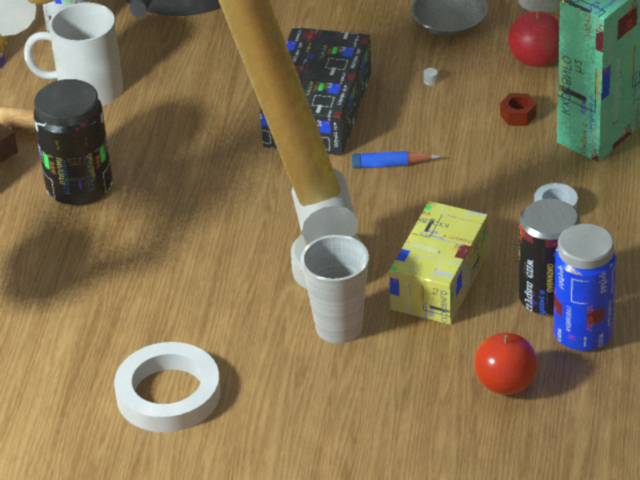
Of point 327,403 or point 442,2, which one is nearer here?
point 327,403

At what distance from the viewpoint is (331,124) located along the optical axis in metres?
2.790

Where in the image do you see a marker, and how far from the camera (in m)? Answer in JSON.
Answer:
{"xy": [388, 159], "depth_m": 2.790}

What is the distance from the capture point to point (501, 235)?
270.1cm

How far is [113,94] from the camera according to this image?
2.917 meters

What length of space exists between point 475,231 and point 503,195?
0.148 m

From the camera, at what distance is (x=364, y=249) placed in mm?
2538

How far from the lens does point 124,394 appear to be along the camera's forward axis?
2.507 meters

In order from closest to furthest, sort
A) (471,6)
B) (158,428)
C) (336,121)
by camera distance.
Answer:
(158,428)
(336,121)
(471,6)

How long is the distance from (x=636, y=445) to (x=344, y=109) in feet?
1.948

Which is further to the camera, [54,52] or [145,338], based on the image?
[54,52]

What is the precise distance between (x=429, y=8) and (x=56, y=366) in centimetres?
75.8

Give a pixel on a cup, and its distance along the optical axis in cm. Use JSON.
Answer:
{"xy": [336, 286], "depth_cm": 251.1}

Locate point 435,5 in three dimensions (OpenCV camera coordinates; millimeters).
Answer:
(149, -303, 3026)

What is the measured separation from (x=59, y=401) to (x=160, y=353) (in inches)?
4.76

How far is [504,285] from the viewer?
8.656 ft

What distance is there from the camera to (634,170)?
2.775m

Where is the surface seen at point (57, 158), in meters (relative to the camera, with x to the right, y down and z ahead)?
(-0.306, -0.095, 2.725)

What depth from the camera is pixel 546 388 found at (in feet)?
8.253
